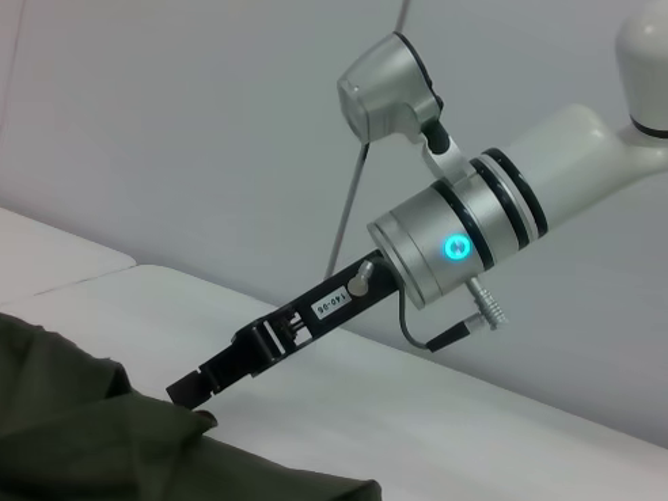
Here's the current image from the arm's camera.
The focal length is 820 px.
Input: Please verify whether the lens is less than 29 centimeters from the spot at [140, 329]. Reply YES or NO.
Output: NO
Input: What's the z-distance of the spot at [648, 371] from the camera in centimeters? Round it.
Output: 74 centimeters
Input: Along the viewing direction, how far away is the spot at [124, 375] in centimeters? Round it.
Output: 49 centimeters
